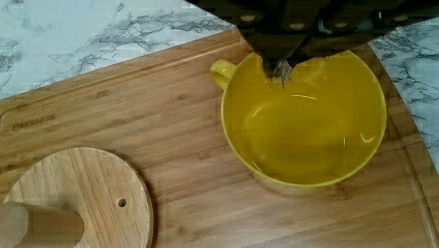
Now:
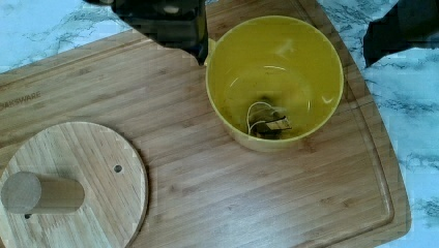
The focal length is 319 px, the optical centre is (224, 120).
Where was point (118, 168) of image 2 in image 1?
[122, 203]
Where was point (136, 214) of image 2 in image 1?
out of view
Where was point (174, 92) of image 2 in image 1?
[192, 120]
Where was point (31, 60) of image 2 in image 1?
[53, 81]
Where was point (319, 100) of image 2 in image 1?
[357, 138]
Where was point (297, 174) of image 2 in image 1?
[328, 223]
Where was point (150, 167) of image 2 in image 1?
[159, 203]
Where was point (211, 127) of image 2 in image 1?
[229, 161]
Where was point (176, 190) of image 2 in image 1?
[185, 232]
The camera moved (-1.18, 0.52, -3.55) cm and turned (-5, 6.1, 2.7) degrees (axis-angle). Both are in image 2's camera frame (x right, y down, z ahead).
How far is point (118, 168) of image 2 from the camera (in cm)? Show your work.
Same point in image 1: (122, 203)
Lens distortion: small
Without the rotation = (122, 203) rotated by (5, -6.1, -2.7) degrees = (89, 182)
Disparity in x = 89 - 118 = -29 px
Pixels from centre = 89 - 224 = -135 px
Depth = (focal length * move right - pixels from centre * move ahead) / disparity = (319 * (-1.18) - (-135) * (-3.55)) / (-29) = (-376.42 - 479.25) / (-29) = -855.67 / (-29) = 29.5 cm
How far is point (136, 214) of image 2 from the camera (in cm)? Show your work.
Same point in image 1: out of view, so can't triangulate
Depth ≈ 28.6 cm
